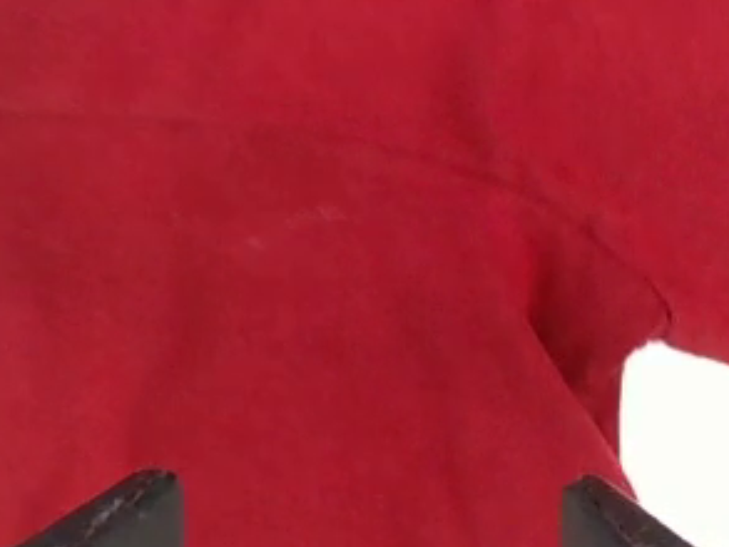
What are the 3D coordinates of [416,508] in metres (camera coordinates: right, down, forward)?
(0.013, 0.057, 0.233)

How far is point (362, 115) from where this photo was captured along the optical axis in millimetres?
218

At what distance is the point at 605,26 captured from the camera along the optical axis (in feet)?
0.705

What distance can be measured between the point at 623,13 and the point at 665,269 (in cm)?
5.8

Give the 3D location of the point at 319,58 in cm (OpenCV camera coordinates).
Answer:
(-0.9, -4.6, 21.6)

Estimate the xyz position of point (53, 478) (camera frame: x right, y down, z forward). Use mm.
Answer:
(-75, 49, 233)

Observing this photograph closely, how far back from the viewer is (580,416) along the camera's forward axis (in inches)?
8.77

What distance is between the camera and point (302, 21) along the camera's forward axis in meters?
0.215

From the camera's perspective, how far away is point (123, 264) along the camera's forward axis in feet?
0.735

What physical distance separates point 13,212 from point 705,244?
157 mm

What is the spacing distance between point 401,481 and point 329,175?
7.4 centimetres

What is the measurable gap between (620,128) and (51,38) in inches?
4.90

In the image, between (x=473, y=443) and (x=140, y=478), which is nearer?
(x=140, y=478)

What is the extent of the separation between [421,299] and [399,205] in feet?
0.072

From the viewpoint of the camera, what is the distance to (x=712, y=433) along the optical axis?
234 mm

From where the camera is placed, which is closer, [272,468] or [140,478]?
[140,478]

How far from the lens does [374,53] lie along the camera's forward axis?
21.6 centimetres

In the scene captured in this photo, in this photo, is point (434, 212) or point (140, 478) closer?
point (140, 478)

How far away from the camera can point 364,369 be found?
227 millimetres

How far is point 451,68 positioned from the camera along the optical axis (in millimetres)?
217

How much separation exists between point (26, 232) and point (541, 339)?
11.9cm
